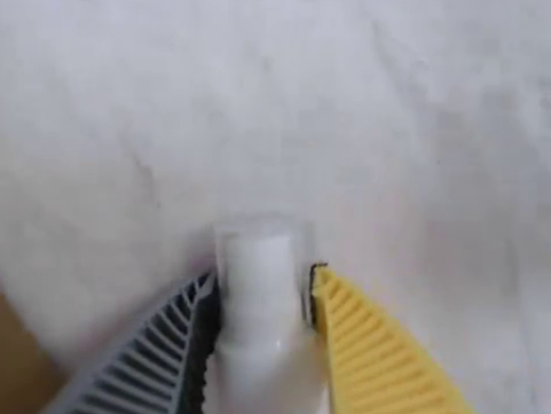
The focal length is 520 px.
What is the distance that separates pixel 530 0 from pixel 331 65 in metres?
0.045

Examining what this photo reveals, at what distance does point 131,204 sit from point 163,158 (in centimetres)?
1.3

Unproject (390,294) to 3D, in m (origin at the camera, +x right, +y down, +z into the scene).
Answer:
(0.029, 0.022, 0.131)

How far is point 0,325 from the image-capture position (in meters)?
0.122

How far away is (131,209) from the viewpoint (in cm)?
11.9

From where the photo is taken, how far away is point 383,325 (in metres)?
0.108

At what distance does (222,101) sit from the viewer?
11.2cm

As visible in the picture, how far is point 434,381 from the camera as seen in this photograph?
0.308ft

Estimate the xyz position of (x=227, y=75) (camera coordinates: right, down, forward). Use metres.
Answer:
(-0.010, -0.028, 0.110)

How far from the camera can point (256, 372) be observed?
112 mm

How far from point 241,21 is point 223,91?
0.048 feet

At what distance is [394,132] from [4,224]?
0.091 m

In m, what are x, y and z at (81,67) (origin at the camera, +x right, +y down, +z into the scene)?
(-0.040, -0.029, 0.107)

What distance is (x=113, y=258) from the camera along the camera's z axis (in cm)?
12.2

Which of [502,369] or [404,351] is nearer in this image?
[404,351]

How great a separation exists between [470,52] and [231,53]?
0.169 feet

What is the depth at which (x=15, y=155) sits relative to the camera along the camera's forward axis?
0.368ft

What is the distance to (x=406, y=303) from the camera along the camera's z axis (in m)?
0.131

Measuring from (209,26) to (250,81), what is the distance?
14 millimetres
